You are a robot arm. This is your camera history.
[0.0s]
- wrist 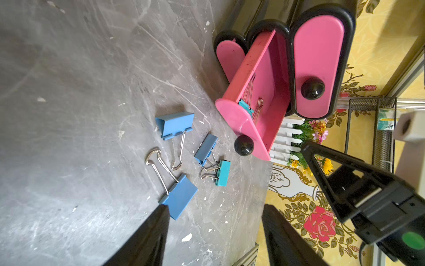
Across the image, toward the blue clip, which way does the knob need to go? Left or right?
Left.
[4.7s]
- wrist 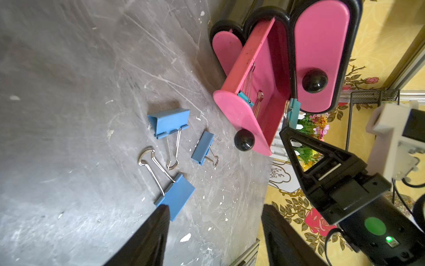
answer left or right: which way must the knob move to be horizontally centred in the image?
Left.
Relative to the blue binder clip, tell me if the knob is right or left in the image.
Right.
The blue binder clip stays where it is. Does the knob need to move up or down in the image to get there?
Down.
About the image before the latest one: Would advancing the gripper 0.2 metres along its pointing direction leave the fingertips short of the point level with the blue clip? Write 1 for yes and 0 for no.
0
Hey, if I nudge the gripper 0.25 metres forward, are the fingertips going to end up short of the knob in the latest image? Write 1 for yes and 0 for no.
0
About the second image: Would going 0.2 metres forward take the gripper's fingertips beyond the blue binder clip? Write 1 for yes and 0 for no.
1
